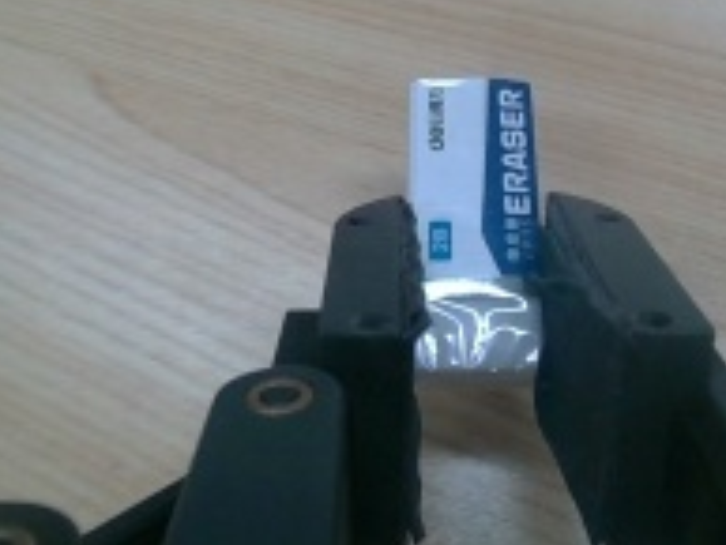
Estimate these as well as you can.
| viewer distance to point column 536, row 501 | 116mm |
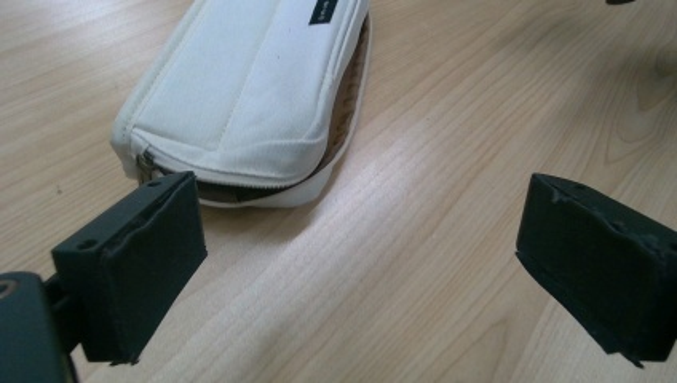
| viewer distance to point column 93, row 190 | 185mm |
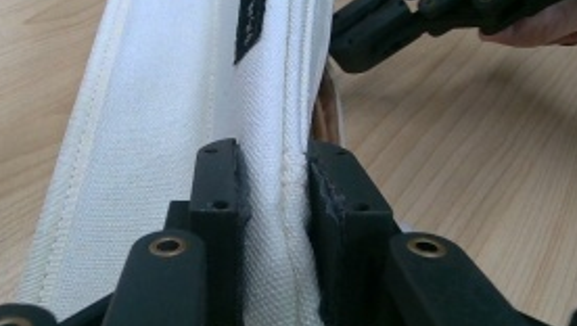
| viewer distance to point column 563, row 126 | 291mm |
